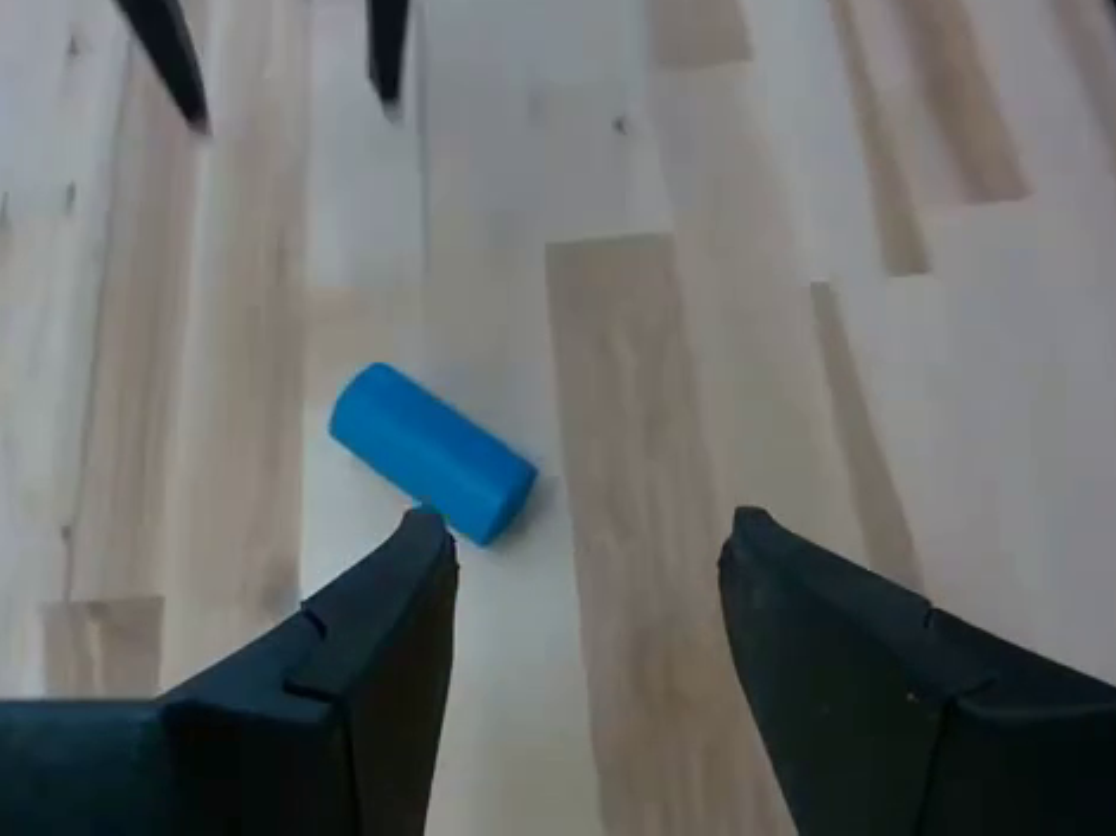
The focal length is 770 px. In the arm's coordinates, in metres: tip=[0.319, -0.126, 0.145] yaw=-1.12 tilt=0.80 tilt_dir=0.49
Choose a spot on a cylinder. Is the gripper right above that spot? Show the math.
Cylinder: at (432, 453)
Where the gripper would land: (568, 674)
Offset right in the picture ≈ -0.040 m
Offset up in the picture ≈ 0.058 m
Picture right, in the arm's axes = (cos(yaw), sin(yaw)) = (cos(-1.12), sin(-1.12)) = (0.436, -0.900)
Picture up, in the arm's axes = (-sin(yaw), cos(yaw)) = (0.900, 0.436)
Move = offset right × picture right + offset up × picture up = -0.040 × (0.436, -0.900) + 0.058 × (0.900, 0.436) = (0.035, 0.061) m
Target = tip + move = (0.319, -0.126) + (0.035, 0.061) = (0.354, -0.065) m
Distance to move = √(0.035² + 0.061²) = 0.070 m
Lined up (within 0.02 m)? 0.070 ≥ 0.02, so no
